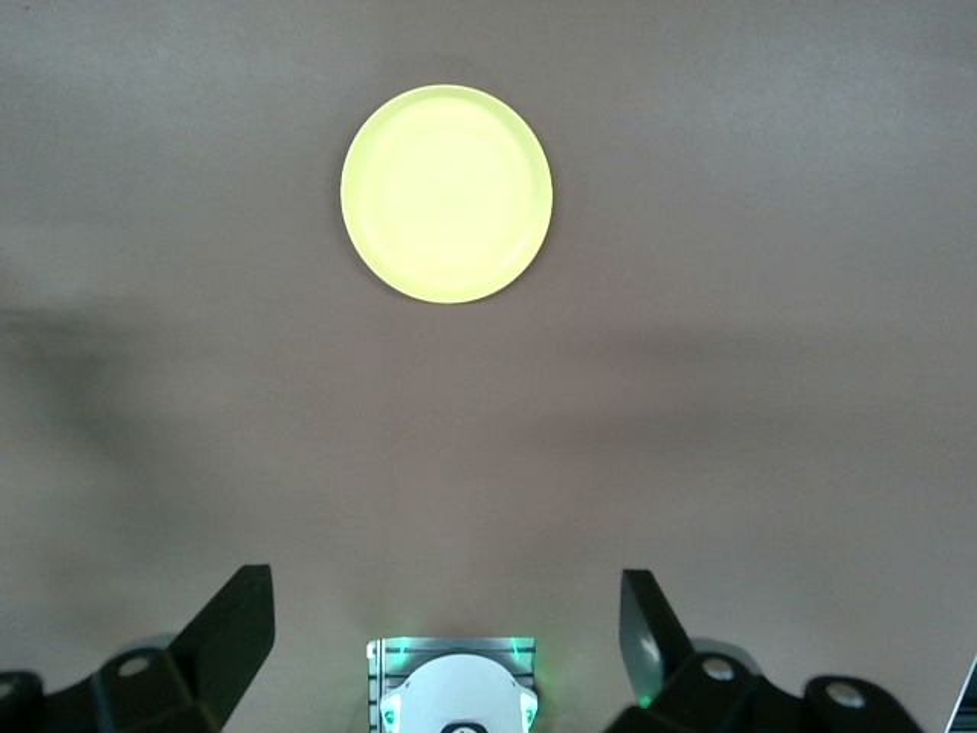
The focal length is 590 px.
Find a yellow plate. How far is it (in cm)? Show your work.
Position in the image: (446, 191)
Endpoints: (446, 86), (446, 301)
Apparent size = 301 − 86 = 215 px
Actual size ≈ 18.4 cm
Depth = focal length × actual size / apparent size = 590 × 18.4 / 215 = 50.5 cm
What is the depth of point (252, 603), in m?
0.137
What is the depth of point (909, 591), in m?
0.700
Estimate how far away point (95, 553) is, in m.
0.613
